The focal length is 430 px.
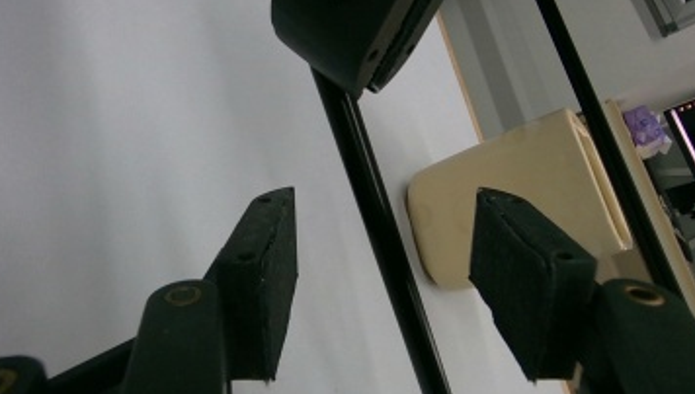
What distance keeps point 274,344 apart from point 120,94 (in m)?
0.124

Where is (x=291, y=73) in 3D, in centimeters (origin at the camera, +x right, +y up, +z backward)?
(-3.1, 6.9, -23.7)

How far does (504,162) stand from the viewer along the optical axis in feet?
0.783

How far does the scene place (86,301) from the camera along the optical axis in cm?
11.9

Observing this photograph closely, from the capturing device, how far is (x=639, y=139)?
125.8cm

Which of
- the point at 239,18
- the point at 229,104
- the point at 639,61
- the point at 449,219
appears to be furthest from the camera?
the point at 639,61

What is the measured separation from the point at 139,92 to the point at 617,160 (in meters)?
1.106

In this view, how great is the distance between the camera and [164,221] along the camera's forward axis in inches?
5.76

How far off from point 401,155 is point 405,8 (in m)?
0.228

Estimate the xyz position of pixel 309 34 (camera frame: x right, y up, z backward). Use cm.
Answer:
(-0.7, 3.1, -8.1)

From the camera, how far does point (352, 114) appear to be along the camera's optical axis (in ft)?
0.310

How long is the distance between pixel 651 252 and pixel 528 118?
60.9 centimetres

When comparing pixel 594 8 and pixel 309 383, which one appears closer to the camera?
pixel 309 383

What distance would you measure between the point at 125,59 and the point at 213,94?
3.7 centimetres

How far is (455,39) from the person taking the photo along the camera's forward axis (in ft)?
5.181

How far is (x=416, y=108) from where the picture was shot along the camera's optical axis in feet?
1.184

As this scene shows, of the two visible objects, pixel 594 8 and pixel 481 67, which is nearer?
pixel 594 8

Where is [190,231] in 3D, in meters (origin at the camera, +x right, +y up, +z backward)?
(-0.056, -0.012, -0.153)

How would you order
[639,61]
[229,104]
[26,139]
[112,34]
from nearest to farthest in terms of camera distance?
[26,139] → [112,34] → [229,104] → [639,61]

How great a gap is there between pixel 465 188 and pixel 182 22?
6.80 inches

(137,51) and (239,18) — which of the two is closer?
(137,51)

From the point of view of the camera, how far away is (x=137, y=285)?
132 millimetres

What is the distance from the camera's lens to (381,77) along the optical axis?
95 millimetres
